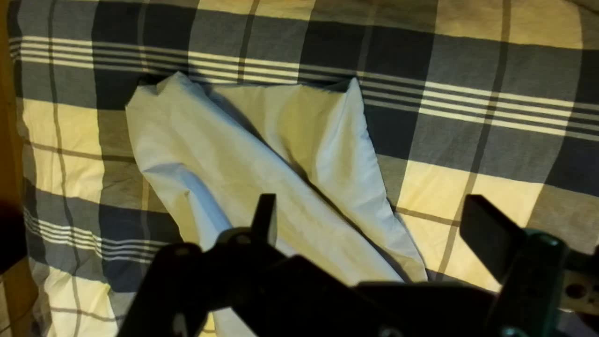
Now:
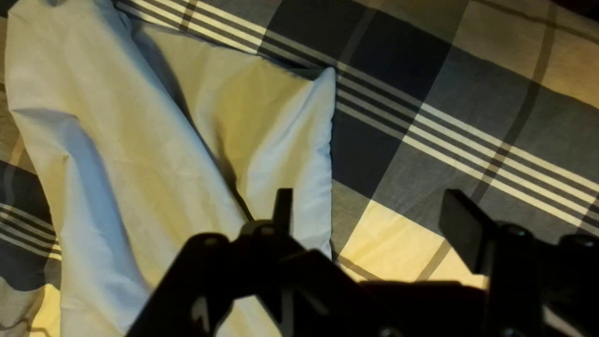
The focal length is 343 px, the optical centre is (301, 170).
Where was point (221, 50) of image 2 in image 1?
[271, 88]
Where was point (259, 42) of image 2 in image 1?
[296, 74]
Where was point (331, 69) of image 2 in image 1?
[354, 79]
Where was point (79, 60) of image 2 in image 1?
[181, 125]
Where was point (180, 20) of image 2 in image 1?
[237, 75]
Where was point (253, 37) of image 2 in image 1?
[291, 72]
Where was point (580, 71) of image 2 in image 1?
[536, 22]
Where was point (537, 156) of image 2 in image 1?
[519, 94]
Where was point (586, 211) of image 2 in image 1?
[566, 123]
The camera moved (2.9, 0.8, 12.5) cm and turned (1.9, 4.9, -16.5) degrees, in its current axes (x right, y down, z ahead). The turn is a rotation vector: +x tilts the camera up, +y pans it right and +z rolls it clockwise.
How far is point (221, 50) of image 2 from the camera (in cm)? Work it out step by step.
Match in image 1: (271, 88)
Lens distortion: small
With the camera's turn undone = (271, 88) rotated by (-1.9, -4.9, 16.5) degrees = (265, 90)
Shift in x = 265 - 221 = 44 px
Pixels from centre = 265 - 301 = -36 px
Depth = (focal length * move right - pixels from centre * move ahead) / shift = (343 * 2.9 - (-36) * 12.5) / 44 = (994.7 - (-450)) / 44 = 1444.7 / 44 = 32.8 cm
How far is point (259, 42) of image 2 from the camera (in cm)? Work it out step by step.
Match in image 1: (296, 74)
Lens distortion: small
With the camera's turn undone = (296, 74) rotated by (-1.9, -4.9, 16.5) degrees = (293, 84)
Shift in y = 84 - 42 = 42 px
Pixels from centre = 84 - 170 = -86 px
Depth = (focal length * move down - pixels from centre * move ahead) / shift = (343 * 0.8 - (-86) * 12.5) / 42 = (274.4 - (-1075)) / 42 = 1349.4 / 42 = 32.1 cm
